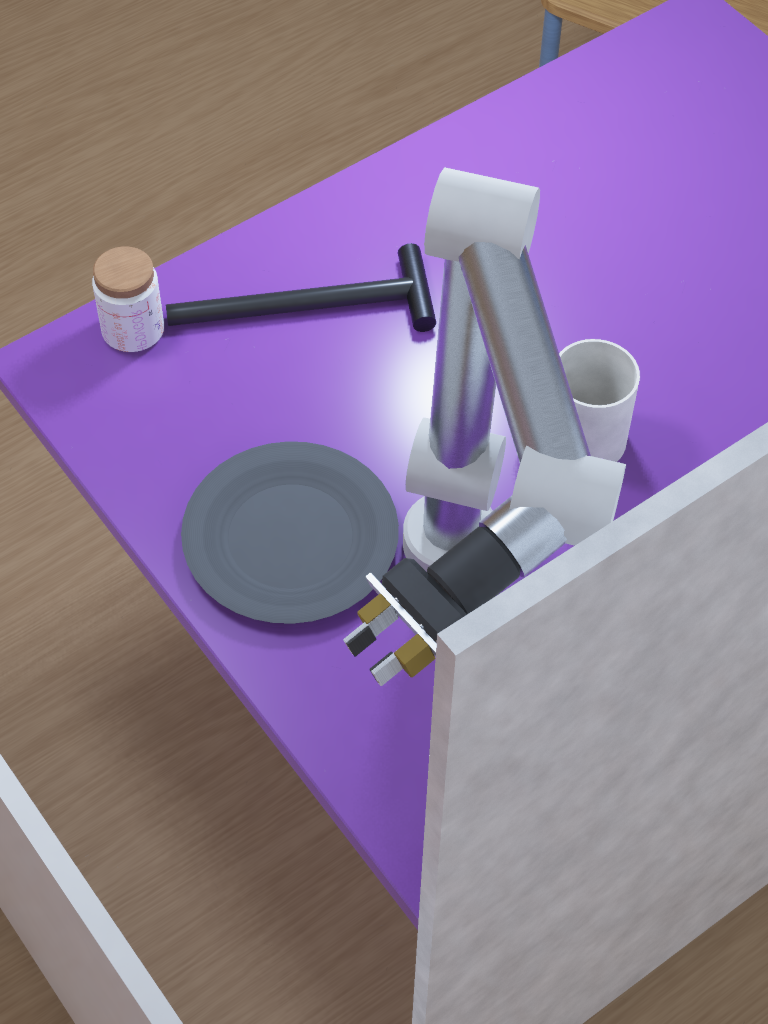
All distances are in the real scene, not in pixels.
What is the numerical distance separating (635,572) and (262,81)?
216.0cm

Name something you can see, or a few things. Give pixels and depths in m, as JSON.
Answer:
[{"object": "hammer", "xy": [322, 298], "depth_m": 2.029}, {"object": "plate", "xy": [289, 532], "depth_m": 1.876}]

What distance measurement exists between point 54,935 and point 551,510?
28.92 inches

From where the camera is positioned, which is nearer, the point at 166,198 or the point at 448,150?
the point at 448,150

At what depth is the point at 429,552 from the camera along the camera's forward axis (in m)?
1.827

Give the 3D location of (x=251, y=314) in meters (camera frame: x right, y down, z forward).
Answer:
(-0.149, -0.222, 2.027)

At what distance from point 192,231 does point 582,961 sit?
1497 mm

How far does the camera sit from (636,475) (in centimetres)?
192.5

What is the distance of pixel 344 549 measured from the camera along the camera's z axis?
1.865 m

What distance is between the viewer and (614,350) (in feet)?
6.174

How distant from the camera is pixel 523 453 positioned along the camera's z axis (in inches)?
57.44

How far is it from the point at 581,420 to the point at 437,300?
0.947 ft

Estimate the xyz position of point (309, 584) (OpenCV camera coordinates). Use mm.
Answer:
(-76, 74, 1841)

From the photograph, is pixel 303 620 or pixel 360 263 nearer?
pixel 303 620

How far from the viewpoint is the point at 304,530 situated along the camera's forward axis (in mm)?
1878

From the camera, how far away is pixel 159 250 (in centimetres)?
300.7

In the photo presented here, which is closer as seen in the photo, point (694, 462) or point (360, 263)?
point (694, 462)

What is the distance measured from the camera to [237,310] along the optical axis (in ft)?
6.632
